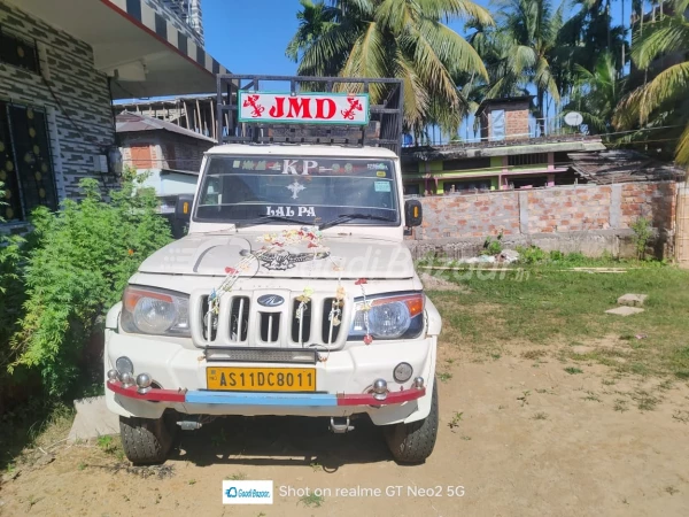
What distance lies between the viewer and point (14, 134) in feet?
17.1

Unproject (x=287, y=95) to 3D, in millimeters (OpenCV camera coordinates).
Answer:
(-529, -1513, 4629)

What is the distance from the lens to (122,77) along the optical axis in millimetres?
7309

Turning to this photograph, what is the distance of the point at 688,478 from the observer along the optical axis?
2943 mm

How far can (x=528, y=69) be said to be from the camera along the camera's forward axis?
91.2 ft

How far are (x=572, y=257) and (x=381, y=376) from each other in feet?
34.1

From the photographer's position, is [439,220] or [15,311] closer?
[15,311]

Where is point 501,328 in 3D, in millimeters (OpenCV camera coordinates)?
(2000, 887, 6344)

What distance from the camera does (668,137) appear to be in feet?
56.9

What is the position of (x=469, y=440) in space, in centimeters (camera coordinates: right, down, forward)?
(86, 125, 343)

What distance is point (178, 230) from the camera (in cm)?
655

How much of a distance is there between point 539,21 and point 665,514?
98.6 ft

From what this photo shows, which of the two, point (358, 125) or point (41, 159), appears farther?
point (41, 159)

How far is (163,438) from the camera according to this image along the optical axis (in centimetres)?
299

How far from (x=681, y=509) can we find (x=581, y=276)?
24.8 feet

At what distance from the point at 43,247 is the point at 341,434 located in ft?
8.61

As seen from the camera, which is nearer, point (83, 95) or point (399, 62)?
point (83, 95)

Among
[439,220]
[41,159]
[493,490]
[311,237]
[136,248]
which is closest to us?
[493,490]

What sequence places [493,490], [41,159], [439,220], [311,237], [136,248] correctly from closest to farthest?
[493,490], [311,237], [136,248], [41,159], [439,220]

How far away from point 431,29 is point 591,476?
13716mm

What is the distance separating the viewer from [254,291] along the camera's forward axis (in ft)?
8.40

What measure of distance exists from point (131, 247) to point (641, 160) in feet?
63.3

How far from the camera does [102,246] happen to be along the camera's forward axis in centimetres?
370
